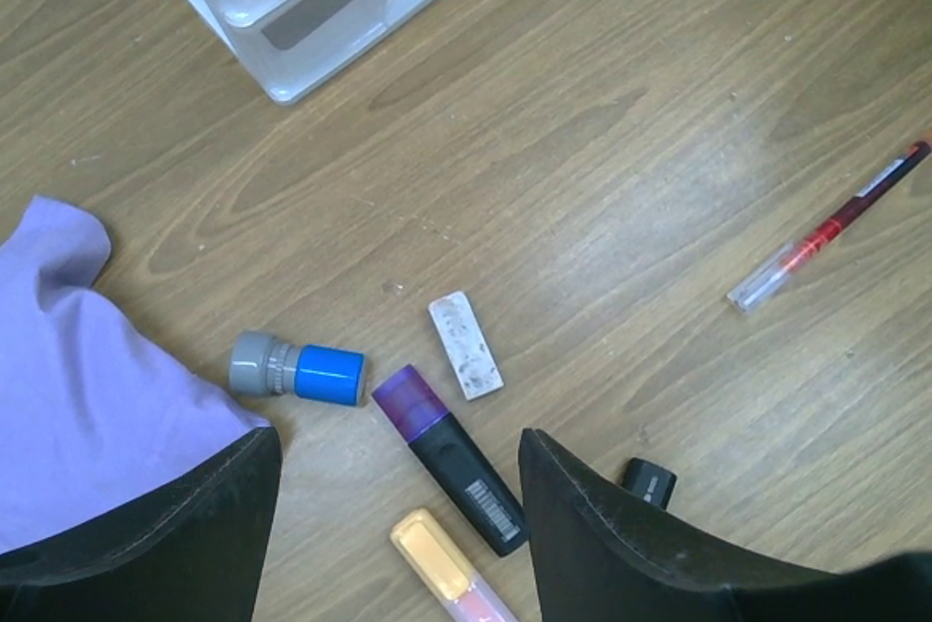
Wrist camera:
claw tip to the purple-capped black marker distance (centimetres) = 16.3
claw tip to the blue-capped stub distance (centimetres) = 16.3
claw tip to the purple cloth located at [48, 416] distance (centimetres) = 23.2
